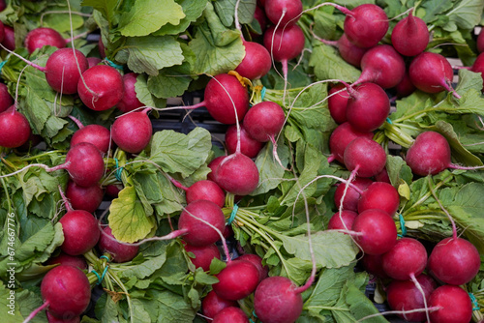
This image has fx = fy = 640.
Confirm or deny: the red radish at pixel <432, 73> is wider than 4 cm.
No.

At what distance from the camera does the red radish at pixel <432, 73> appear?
Approximately 45.3 cm.

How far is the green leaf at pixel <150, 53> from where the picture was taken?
Approximately 42.3 cm.

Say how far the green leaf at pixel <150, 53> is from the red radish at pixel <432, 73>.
Approximately 19.8 cm.

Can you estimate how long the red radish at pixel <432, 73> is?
Approximately 4.3 cm.

